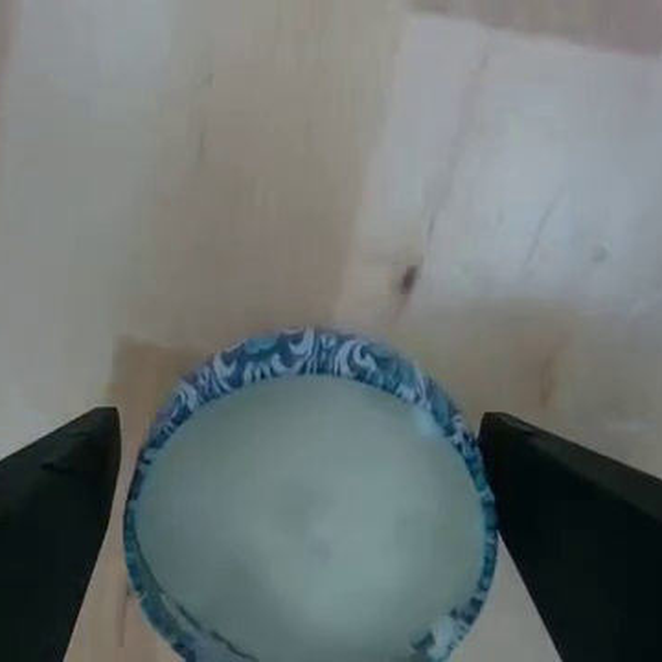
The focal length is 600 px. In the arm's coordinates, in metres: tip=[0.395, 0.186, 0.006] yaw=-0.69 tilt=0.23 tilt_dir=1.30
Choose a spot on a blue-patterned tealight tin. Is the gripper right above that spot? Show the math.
Blue-patterned tealight tin: pixel (278, 352)
Where the gripper would land: (303, 428)
Error right in the picture: about -0.006 m
Error up in the picture: about 0.013 m
Picture right, in the arm's axes = (cos(yaw), sin(yaw)) = (cos(-0.69), sin(-0.69)) = (0.771, -0.637)
Picture up, in the arm's axes = (-sin(yaw), cos(yaw)) = (0.637, 0.771)
Move = error right * picture right + error up * picture up = -0.006 * (0.771, -0.637) + 0.013 * (0.637, 0.771) = (0.004, 0.014) m
Target = tip + move = (0.395, 0.186) + (0.004, 0.014) = (0.399, 0.200) m
Distance to move = sqrt(0.004^2 + 0.014^2) = 0.015 m
Lined up (within 0.02 m)? 0.015 < 0.02, so yes
